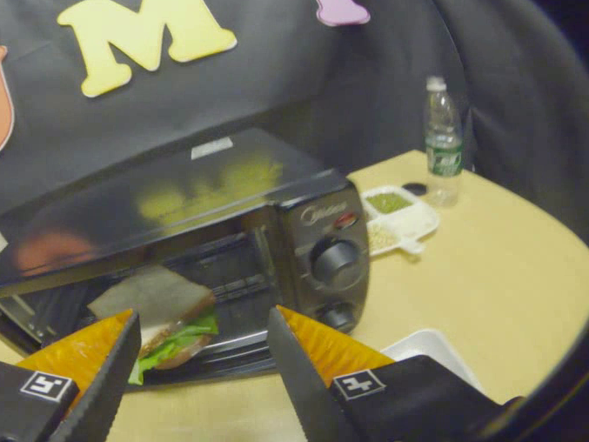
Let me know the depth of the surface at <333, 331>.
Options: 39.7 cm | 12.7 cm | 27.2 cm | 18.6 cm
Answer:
12.7 cm
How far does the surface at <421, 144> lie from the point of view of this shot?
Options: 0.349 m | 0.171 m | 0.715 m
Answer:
0.715 m
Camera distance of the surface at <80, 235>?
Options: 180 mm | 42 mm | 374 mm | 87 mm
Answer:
180 mm
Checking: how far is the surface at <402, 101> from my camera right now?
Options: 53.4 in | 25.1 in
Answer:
25.1 in
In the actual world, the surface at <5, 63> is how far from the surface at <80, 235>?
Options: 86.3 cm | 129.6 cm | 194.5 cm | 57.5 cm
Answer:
57.5 cm
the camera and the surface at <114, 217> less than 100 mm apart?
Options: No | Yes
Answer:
No
